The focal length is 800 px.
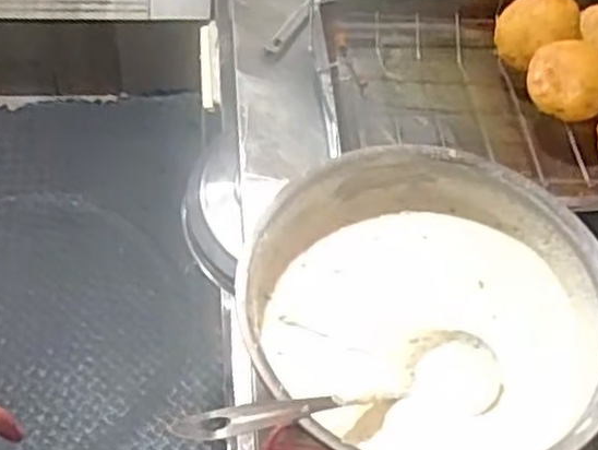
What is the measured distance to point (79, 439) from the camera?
1.366m

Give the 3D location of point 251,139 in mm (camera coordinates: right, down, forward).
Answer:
(-48, -83, 796)

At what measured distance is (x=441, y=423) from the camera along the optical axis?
1.931 ft

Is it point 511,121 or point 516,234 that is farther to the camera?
point 511,121

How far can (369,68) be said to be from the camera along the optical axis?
0.853 metres

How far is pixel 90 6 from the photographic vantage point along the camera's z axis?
1.612 metres

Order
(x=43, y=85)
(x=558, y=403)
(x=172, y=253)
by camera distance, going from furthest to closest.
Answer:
1. (x=43, y=85)
2. (x=172, y=253)
3. (x=558, y=403)

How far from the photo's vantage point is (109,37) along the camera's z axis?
164.7cm

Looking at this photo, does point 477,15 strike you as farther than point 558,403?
Yes

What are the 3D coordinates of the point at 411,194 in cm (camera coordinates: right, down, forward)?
(9.4, -2.4, 68.4)

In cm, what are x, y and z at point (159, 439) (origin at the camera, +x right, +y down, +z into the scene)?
(-24.5, 37.7, 136.9)

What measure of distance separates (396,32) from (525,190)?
28.7 cm

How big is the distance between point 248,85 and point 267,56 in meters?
0.057

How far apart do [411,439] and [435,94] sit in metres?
0.379

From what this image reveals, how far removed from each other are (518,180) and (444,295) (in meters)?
0.113

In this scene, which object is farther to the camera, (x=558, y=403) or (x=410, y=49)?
(x=410, y=49)

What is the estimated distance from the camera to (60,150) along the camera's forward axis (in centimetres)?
170.1

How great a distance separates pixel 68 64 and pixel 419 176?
46.92 inches

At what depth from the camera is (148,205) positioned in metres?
1.631

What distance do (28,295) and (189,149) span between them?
49.9cm

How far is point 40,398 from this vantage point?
1.400 m

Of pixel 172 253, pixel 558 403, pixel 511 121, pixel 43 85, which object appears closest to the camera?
pixel 558 403

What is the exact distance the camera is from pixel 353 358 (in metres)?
0.609
